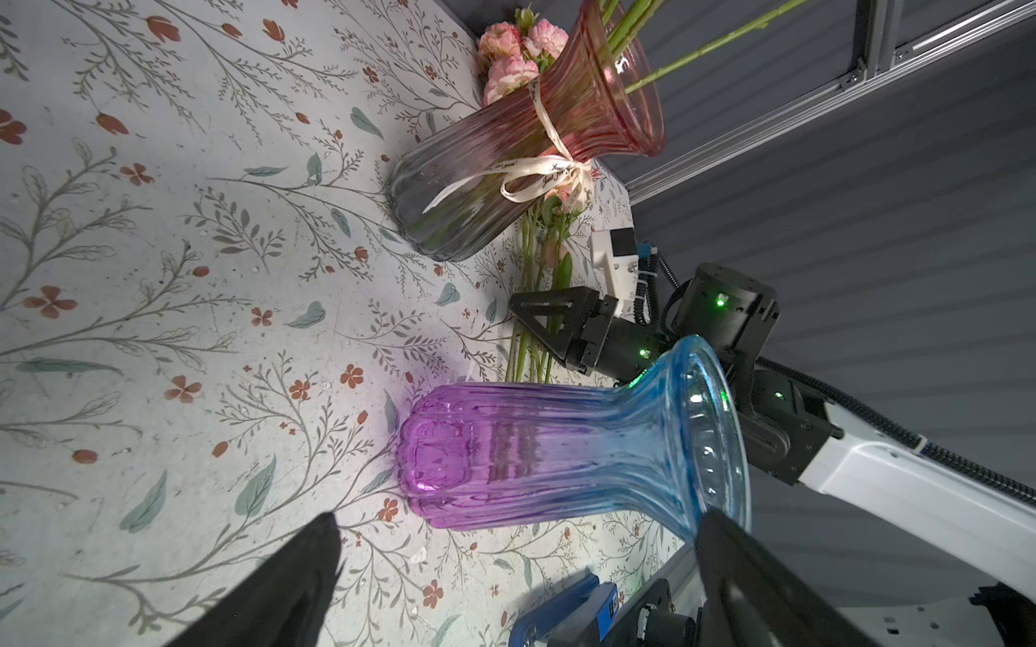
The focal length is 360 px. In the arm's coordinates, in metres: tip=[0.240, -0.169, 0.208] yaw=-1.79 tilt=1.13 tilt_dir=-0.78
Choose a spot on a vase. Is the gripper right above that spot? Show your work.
Vase: pixel (509, 454)
Going straight down, the gripper lands at: (264, 512)
Offset right in the image: about 0.087 m
Offset up in the image: about 0.029 m
Image right, in the arm's axes = (cos(yaw), sin(yaw)) = (cos(-1.79), sin(-1.79)) = (-0.217, -0.976)
Image up, in the arm's axes = (-sin(yaw), cos(yaw)) = (0.976, -0.217)
Move = offset right * image right + offset up * image up = 0.087 * (-0.217, -0.976) + 0.029 * (0.976, -0.217) = (0.009, -0.091) m
Target = tip + move = (0.240, -0.169) + (0.009, -0.091) = (0.249, -0.260) m
Distance to move = sqrt(0.009^2 + (-0.091)^2) = 0.091 m
Lined up (within 0.02 m)? 0.091 >= 0.02, so no
